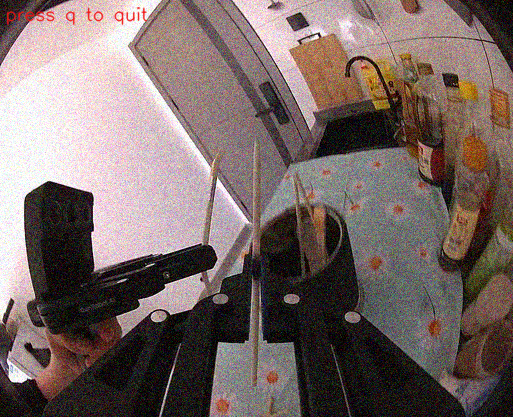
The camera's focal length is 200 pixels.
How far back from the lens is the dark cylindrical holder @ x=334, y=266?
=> Roughly 15.7 centimeters.
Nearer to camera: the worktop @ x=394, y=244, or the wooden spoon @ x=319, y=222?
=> The wooden spoon.
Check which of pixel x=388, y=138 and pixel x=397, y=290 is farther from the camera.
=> Pixel x=388, y=138.
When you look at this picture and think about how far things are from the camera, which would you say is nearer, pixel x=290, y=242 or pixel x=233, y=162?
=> Pixel x=290, y=242.
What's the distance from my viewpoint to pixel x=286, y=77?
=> Roughly 86.5 centimeters.
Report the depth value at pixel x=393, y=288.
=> Roughly 22.8 centimeters.
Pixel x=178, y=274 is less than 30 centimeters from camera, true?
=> Yes.
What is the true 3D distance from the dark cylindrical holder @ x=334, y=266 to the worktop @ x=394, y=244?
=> Roughly 21.4 centimeters.
